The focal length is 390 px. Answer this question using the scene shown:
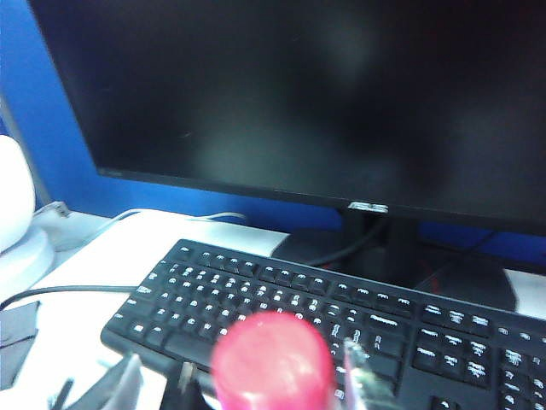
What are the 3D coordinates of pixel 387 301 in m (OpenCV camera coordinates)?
(0.105, 0.093, 0.374)

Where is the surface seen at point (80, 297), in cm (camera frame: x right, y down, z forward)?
(-23.8, 11.3, 47.1)

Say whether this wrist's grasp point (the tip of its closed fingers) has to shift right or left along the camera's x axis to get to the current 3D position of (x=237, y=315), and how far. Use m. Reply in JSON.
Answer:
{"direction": "left", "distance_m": 0.031}

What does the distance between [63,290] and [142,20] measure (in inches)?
13.50

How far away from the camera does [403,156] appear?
290mm

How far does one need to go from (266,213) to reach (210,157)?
0.678 ft

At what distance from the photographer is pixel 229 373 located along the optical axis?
0.312 ft

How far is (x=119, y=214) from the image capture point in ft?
2.15

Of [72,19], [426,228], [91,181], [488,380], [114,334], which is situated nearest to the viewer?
[488,380]

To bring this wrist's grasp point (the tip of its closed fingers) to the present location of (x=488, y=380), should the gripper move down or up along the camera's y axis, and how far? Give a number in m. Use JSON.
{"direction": "down", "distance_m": 0.100}

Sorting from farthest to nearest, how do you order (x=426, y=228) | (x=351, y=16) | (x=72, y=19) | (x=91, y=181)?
(x=91, y=181) → (x=426, y=228) → (x=72, y=19) → (x=351, y=16)

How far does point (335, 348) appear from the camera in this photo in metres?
0.34

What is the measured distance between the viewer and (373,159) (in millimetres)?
302

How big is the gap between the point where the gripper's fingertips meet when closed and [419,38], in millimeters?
226

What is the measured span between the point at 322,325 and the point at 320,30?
0.25 m

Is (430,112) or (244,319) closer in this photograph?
(430,112)

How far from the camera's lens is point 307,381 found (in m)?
0.09

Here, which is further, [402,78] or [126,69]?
[126,69]

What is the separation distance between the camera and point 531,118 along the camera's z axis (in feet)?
0.80

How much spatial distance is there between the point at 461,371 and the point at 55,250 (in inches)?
24.36

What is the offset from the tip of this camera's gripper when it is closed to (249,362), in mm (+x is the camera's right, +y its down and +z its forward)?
(2, 2, 1)

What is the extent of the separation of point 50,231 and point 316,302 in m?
0.57

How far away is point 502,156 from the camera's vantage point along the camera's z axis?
0.861ft

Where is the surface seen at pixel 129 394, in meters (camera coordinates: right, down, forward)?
(-0.031, 0.039, 0.080)

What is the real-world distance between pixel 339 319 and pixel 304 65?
0.23 metres

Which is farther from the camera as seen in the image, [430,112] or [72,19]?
[72,19]

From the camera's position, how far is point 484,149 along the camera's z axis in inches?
10.43
